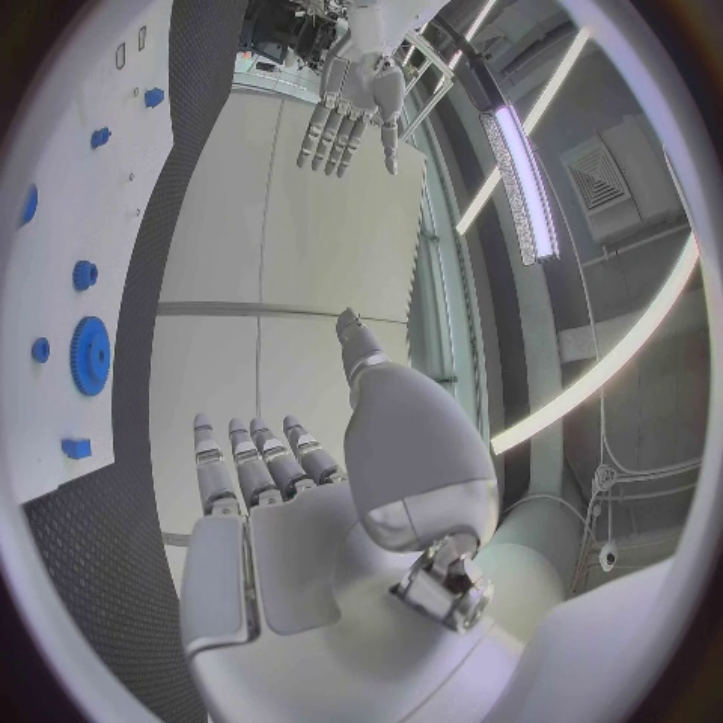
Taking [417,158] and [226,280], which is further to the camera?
[417,158]

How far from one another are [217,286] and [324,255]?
613 millimetres

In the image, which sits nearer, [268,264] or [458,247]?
[268,264]

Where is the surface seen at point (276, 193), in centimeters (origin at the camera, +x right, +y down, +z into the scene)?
(-41.6, -72.1, 90.6)

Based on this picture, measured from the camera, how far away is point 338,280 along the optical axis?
117.9 centimetres

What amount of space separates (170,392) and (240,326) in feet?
1.686

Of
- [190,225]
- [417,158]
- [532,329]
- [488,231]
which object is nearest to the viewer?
[190,225]

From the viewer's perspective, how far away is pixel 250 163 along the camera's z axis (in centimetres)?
79.4

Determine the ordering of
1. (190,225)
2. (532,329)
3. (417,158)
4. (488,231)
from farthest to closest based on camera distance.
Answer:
(488,231) → (532,329) → (417,158) → (190,225)

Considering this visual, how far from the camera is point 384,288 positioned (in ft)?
4.304

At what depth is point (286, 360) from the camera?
1122mm

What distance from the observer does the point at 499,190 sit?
5.561ft

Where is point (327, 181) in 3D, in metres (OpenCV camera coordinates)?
(-0.150, -0.820, 0.984)

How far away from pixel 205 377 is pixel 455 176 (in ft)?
9.985

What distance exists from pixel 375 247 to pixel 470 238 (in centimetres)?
152.1

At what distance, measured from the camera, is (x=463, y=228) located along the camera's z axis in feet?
5.066

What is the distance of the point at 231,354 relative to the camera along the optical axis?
0.996m

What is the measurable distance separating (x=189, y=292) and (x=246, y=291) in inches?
12.77

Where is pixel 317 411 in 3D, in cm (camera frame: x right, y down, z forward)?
(-22.0, 24.3, 119.1)

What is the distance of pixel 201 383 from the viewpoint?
3.033 feet

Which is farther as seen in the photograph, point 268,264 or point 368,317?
point 368,317

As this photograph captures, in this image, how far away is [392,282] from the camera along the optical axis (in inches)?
52.18

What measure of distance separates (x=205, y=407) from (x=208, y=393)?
0.212 ft
